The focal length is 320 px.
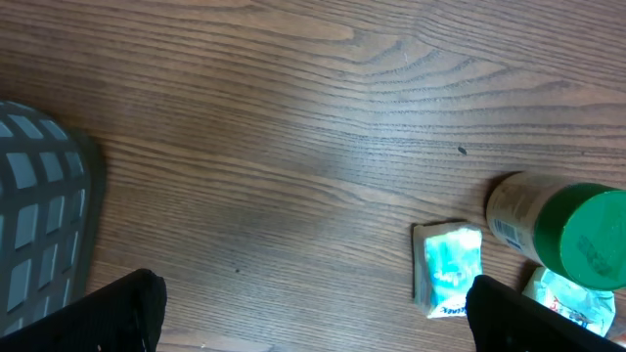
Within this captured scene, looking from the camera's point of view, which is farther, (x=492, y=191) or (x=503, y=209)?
(x=492, y=191)

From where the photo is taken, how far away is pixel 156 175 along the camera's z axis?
26.4 centimetres

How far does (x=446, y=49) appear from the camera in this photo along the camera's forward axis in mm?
256

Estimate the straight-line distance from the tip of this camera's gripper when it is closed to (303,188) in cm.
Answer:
17.6

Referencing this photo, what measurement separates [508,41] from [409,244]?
0.615 feet

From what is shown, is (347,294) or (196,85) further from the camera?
(347,294)

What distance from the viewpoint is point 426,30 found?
0.254 meters

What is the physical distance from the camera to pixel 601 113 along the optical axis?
0.267m

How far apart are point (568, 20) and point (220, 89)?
288mm

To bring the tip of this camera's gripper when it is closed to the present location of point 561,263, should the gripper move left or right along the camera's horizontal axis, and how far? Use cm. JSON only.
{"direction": "right", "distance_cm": 15.6}

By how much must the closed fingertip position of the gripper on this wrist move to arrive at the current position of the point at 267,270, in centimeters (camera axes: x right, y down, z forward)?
(-4.0, 4.8, 18.4)

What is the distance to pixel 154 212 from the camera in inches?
10.59

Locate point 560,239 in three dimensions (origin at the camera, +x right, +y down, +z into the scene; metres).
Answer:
(0.152, 0.038, 0.193)

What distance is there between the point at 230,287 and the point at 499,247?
0.793 ft

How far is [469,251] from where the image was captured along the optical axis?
0.822 feet

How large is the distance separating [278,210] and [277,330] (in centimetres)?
11.3

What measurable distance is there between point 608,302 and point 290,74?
1.083 ft

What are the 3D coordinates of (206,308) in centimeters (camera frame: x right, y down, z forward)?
(-9.6, 11.8, 28.3)

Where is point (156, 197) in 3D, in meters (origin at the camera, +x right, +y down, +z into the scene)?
(-0.133, 0.017, 0.267)

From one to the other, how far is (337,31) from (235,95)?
9.7cm

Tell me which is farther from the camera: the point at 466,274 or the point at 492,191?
the point at 492,191

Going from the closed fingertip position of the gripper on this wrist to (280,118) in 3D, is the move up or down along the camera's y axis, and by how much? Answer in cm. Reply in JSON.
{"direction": "up", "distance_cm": 8.1}

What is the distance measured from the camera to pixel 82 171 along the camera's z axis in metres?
0.214

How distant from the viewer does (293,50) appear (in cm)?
25.3

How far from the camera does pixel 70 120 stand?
0.256m
